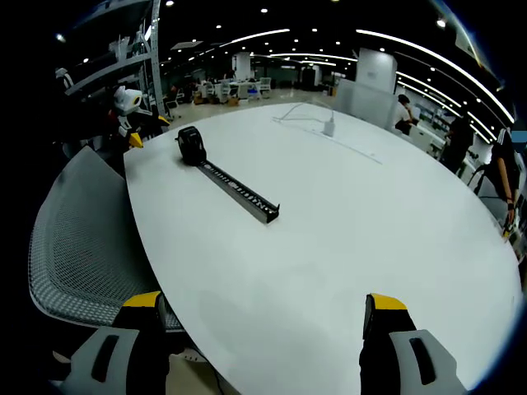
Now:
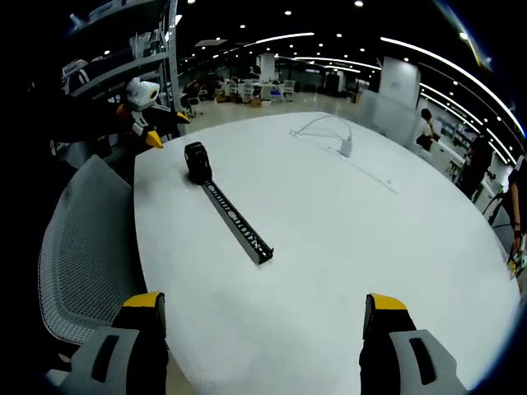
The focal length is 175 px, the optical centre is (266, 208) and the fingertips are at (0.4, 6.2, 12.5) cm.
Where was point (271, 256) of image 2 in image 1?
[277, 214]
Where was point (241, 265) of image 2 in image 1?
[247, 226]
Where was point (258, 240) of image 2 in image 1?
[262, 202]
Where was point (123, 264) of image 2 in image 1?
[122, 242]
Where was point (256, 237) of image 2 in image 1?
[260, 199]
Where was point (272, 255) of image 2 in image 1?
[278, 213]
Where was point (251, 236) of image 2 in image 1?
[255, 199]
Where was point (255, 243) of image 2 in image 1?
[260, 205]
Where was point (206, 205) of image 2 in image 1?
[203, 181]
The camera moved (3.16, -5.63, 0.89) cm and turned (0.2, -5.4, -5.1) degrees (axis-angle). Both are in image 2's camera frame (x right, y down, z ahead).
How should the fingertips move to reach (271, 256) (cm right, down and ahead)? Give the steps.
In image 1: (277, 214)
Lens distortion: small
With the camera's turn undone = (277, 214) rotated by (-0.2, 5.4, 5.1) degrees = (293, 216)
Shift in y = 216 − 256 = -40 px
Pixels from centre = 216 − 208 = 8 px
Depth = (focal length × move down − pixels from centre × move ahead) / shift = (175 × (-5.63) − 8 × 0.89) / (-40) = (-985.25 − 7.12) / (-40) = -992.37 / (-40) = 24.8 cm
Right of the camera ≈ 0.8 cm
Down from the camera ≈ 7.1 cm
From the fingertips = (right, down, depth) − fingertips = (0.8, 7.1, 24.8) − (0.4, 6.2, 12.5) = (0.4, 0.9, 12.3) cm
If I closed now, would that point be between the fingertips? no
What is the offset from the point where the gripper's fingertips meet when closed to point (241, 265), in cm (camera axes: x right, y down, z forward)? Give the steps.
In image 1: (247, 226)
Lens distortion: small
With the camera's turn undone = (247, 226) rotated by (-0.2, 5.4, 5.1) degrees = (262, 225)
Shift in y = 225 − 265 = -40 px
Pixels from centre = 225 − 208 = 17 px
Depth = (focal length × move down − pixels from centre × move ahead) / shift = (175 × (-5.63) − 17 × 0.89) / (-40) = (-985.25 − 15.13) / (-40) = -1000.38 / (-40) = 25.0 cm
Right of the camera ≈ -3.7 cm
Down from the camera ≈ 8.6 cm
From the fingertips = (right, down, depth) − fingertips = (-3.7, 8.6, 25.0) − (0.4, 6.2, 12.5) = (-4.1, 2.4, 12.5) cm
If I closed now, would that point be between the fingertips? no
